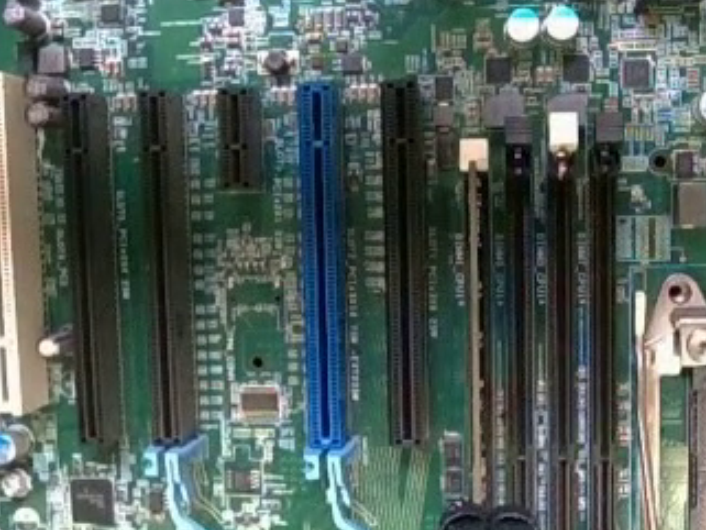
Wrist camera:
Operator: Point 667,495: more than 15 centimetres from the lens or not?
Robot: Yes.
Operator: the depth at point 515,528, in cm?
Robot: 14.4 centimetres.
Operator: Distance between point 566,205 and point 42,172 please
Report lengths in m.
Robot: 0.135 metres.
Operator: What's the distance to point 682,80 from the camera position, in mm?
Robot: 207 millimetres.
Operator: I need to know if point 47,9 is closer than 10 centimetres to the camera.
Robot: No.
